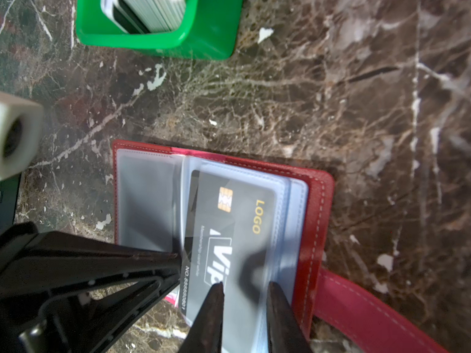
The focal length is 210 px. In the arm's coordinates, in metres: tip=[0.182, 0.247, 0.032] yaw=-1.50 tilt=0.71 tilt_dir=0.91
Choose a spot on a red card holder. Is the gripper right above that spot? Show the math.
Red card holder: pixel (317, 220)
Spot straight below the gripper: (249, 286)
Offset right in the picture ~ 0.029 m
Offset up in the picture ~ 0.032 m
Picture right, in the arm's axes = (cos(yaw), sin(yaw)) = (cos(-1.50), sin(-1.50)) = (0.071, -0.997)
Picture up, in the arm's axes = (-sin(yaw), cos(yaw)) = (0.997, 0.071)
Move = offset right * picture right + offset up * picture up = 0.029 * (0.071, -0.997) + 0.032 * (0.997, 0.071) = (0.034, -0.027) m
Target = tip + move = (0.182, 0.247) + (0.034, -0.027) = (0.216, 0.220) m
Distance to move = sqrt(0.034**2 + (-0.027)**2) = 0.043 m
Lined up (within 0.02 m)? 0.043 >= 0.02, so no
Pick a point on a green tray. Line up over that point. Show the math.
Green tray: pixel (205, 39)
Spot straight below the gripper: (249, 286)
Offset right in the picture ~ -0.014 m
Offset up in the picture ~ 0.109 m
Picture right, in the arm's axes = (cos(yaw), sin(yaw)) = (cos(-1.50), sin(-1.50)) = (0.071, -0.997)
Picture up, in the arm's axes = (-sin(yaw), cos(yaw)) = (0.997, 0.071)
Move = offset right * picture right + offset up * picture up = -0.014 * (0.071, -0.997) + 0.109 * (0.997, 0.071) = (0.108, 0.022) m
Target = tip + move = (0.182, 0.247) + (0.108, 0.022) = (0.290, 0.269) m
Distance to move = sqrt(0.108**2 + 0.022**2) = 0.110 m
Lined up already (within 0.02 m)? 0.110 >= 0.02, so no
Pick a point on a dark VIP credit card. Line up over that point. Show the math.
Dark VIP credit card: pixel (230, 220)
Spot straight below the gripper: (249, 286)
Offset right in the picture ~ -0.011 m
Offset up in the picture ~ 0.029 m
Picture right, in the arm's axes = (cos(yaw), sin(yaw)) = (cos(-1.50), sin(-1.50)) = (0.071, -0.997)
Picture up, in the arm's axes = (-sin(yaw), cos(yaw)) = (0.997, 0.071)
Move = offset right * picture right + offset up * picture up = -0.011 * (0.071, -0.997) + 0.029 * (0.997, 0.071) = (0.028, 0.013) m
Target = tip + move = (0.182, 0.247) + (0.028, 0.013) = (0.210, 0.260) m
Distance to move = sqrt(0.028**2 + 0.013**2) = 0.031 m
Lined up already (within 0.02 m)? 0.031 >= 0.02, so no
